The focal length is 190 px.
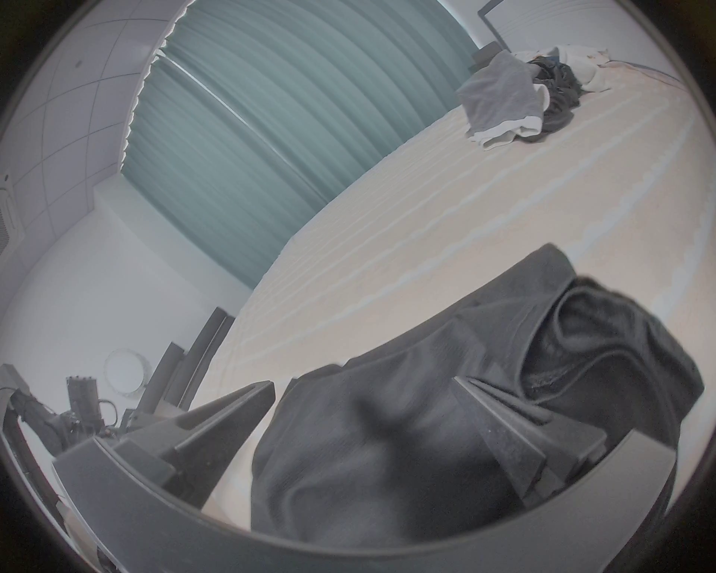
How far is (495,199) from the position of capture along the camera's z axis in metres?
0.18

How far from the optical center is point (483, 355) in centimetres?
8.9

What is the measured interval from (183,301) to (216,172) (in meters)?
1.45

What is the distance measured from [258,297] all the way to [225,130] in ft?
5.07

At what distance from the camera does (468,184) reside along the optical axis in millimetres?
239

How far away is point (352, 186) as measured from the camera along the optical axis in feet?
3.39

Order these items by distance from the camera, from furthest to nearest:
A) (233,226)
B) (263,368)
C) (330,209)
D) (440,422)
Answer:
1. (233,226)
2. (330,209)
3. (263,368)
4. (440,422)

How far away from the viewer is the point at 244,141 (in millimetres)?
1224

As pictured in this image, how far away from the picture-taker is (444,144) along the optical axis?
43.6cm

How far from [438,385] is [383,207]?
0.40 meters

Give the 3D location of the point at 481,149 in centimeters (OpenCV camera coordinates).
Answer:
(23.1, -25.5, 27.5)

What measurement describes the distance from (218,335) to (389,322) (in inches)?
93.52

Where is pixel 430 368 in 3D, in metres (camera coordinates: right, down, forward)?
(0.045, 0.050, 0.110)

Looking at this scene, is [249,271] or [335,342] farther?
[249,271]

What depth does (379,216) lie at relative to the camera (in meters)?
0.40

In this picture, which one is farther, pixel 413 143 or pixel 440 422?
pixel 413 143

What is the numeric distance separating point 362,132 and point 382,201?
1165 mm

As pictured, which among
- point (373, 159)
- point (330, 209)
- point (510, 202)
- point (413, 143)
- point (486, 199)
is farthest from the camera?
point (373, 159)

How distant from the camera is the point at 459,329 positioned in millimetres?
114

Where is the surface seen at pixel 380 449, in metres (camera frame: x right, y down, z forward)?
(0.013, 0.094, 0.092)

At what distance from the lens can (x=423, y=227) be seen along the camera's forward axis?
9.91 inches

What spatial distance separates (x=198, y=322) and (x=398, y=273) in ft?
8.14

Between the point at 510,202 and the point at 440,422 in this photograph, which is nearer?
the point at 440,422
